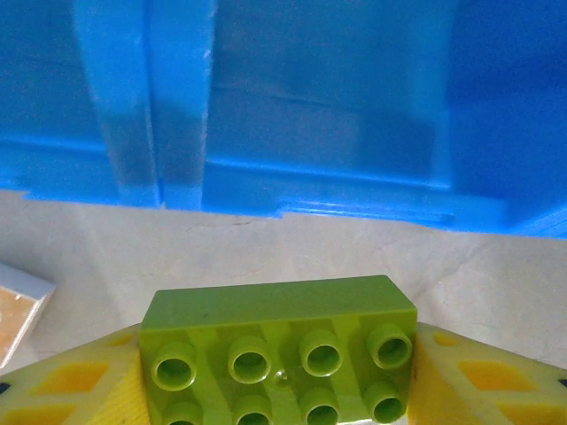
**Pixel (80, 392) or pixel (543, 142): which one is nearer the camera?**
pixel (80, 392)

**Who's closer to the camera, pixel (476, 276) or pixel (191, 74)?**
pixel (191, 74)

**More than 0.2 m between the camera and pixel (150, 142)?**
nope

